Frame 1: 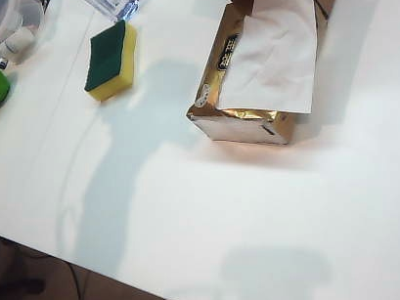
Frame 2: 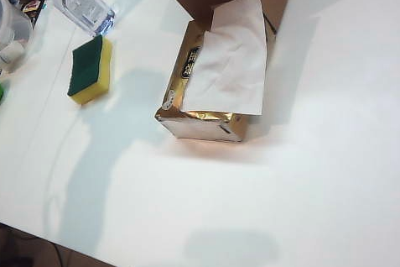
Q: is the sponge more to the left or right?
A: left
